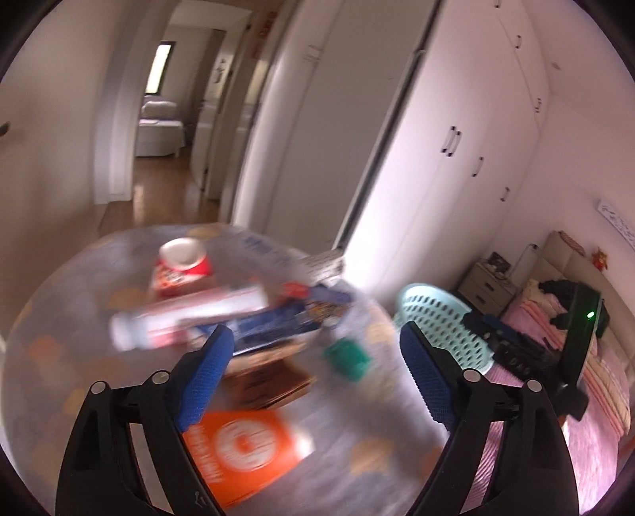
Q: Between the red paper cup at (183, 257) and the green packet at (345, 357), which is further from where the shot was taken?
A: It's the green packet.
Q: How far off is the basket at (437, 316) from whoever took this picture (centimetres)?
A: Roughly 57.4 centimetres from the viewpoint.
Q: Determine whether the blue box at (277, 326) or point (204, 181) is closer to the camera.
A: The blue box at (277, 326), it seems.
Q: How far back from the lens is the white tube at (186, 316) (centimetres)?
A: Maybe 20.3 centimetres.
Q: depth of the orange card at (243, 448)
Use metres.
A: The camera is 0.132 metres from the orange card at (243, 448).
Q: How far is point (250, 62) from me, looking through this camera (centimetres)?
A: It's roughly 149.6 centimetres from the lens.
